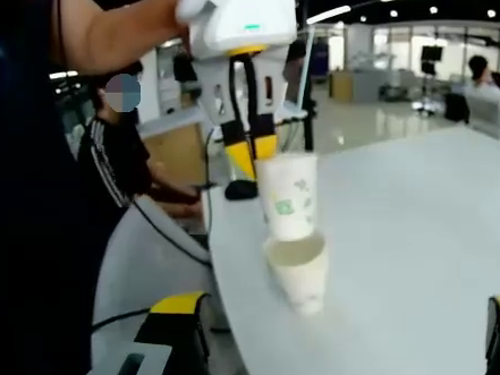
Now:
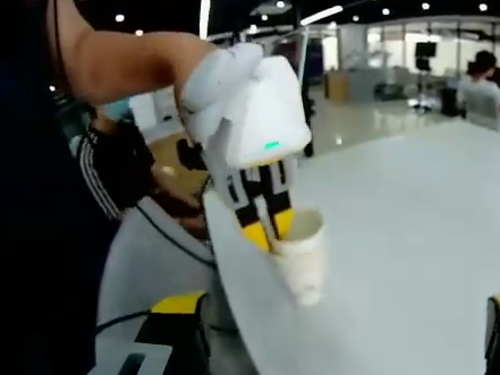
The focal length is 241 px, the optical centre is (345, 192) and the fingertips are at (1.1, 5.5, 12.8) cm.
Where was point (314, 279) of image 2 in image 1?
[316, 289]
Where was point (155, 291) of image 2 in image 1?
[152, 291]
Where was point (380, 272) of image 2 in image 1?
[379, 280]
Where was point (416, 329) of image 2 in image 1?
[414, 337]
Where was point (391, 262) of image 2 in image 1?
[390, 269]
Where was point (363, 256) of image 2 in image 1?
[362, 263]
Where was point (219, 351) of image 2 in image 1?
[216, 352]
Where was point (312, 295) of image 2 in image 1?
[313, 304]
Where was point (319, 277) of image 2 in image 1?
[317, 285]
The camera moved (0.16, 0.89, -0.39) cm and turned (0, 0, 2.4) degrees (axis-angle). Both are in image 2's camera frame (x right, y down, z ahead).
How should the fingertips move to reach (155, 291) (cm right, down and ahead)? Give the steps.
In image 1: (152, 291)
Lens distortion: too large to triangulate
Depth ~ 20.5 cm
Right of the camera ~ -22.9 cm
Down from the camera ~ 12.0 cm
From the fingertips = (right, down, depth) - fingertips = (-22.9, 12.0, 20.5) - (1.1, 5.5, 12.8) = (-24.0, 6.5, 7.7) cm
Between the fingers? no
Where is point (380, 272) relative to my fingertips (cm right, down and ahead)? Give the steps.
In image 1: (379, 280)
Lens distortion: small
Corrected for the turn = (379, 280) rotated by (0, 0, -2.4) degrees = (383, 278)
Shift in y = 278 - 272 = 6 px, too small to triangulate
Depth ~ 35.2 cm
Right of the camera ~ 5.4 cm
Down from the camera ~ 12.2 cm
From the fingertips = (right, down, depth) - fingertips = (5.4, 12.2, 35.2) - (1.1, 5.5, 12.8) = (4.3, 6.7, 22.4) cm
Between the fingers? no
